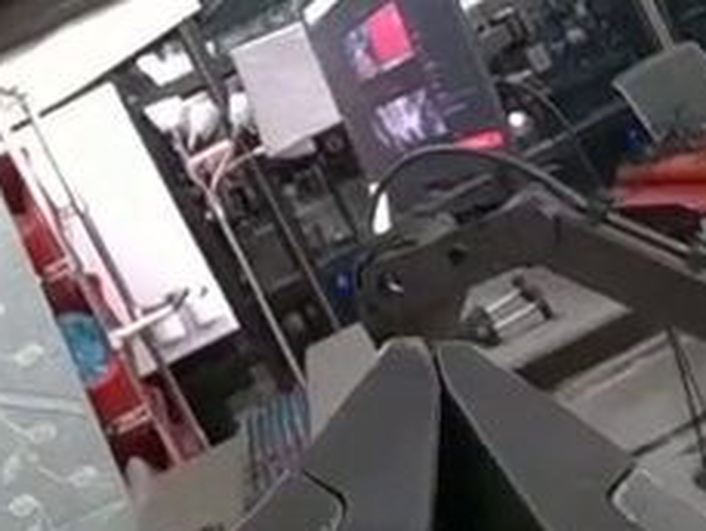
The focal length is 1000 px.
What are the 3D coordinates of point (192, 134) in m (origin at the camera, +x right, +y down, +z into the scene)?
(-0.560, -0.460, 3.476)

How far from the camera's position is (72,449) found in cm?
224.1

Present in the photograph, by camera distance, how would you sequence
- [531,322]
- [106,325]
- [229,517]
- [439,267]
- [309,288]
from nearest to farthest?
[439,267]
[531,322]
[229,517]
[106,325]
[309,288]

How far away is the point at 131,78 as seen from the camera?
3489 millimetres

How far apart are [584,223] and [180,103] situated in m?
3.065

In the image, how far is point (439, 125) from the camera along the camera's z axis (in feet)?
4.128

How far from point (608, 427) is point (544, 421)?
335.9 centimetres

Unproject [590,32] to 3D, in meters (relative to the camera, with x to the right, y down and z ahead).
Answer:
(0.864, -0.850, 3.606)

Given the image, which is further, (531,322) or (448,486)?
(531,322)

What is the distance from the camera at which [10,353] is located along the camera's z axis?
221.2 centimetres

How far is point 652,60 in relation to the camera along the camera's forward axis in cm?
344.3

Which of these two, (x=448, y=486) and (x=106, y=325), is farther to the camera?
(x=106, y=325)

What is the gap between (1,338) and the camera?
2.207 meters

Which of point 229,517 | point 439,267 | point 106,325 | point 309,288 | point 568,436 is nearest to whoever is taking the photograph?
point 568,436

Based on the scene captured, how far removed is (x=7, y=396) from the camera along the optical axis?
2.218 metres

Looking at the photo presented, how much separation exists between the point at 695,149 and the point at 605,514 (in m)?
2.736

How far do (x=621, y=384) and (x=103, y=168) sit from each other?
192.4cm

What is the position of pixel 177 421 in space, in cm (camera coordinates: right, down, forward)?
(-44.3, 39.0, 254.8)

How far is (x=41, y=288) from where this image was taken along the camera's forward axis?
227.2 cm

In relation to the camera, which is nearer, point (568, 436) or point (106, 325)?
point (568, 436)

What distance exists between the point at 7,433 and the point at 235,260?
1.326 meters

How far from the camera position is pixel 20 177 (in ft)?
7.690

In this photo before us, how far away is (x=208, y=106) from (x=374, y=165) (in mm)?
2084
